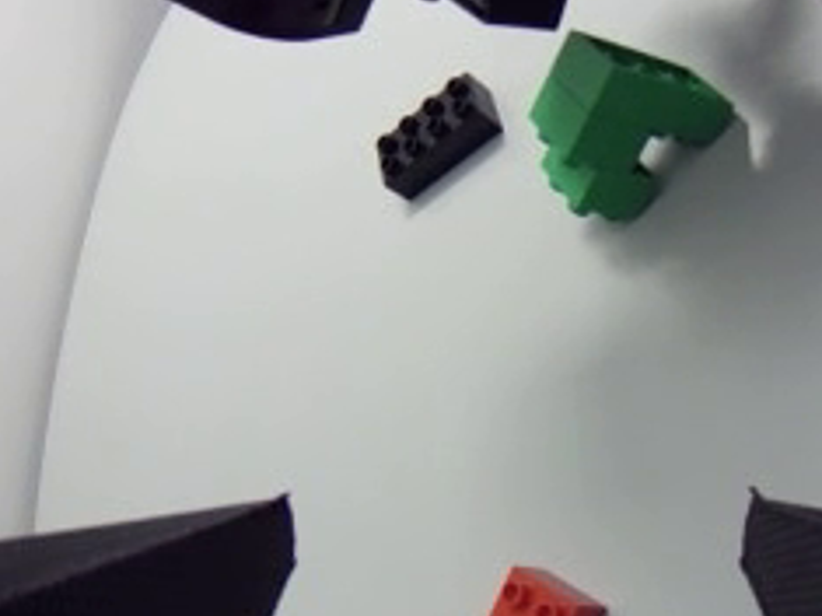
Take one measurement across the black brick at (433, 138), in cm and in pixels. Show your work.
Real size ≈ 6.7 cm
Endpoints: (383, 178), (491, 95)
Size in pixels = √((491 − 383)² + (178 − 95)²) = 136 px
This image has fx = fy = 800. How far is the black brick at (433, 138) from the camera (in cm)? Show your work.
Depth = focal length × real size / size in pixels = 800 × 6.7 / 136 = 39.4 cm
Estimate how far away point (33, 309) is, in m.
0.682
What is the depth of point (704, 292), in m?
0.280
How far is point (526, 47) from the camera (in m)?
0.388
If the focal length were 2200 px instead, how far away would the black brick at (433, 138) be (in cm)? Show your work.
Depth = focal length × real size / size in pixels = 2200 × 6.7 / 136 = 108.4 cm
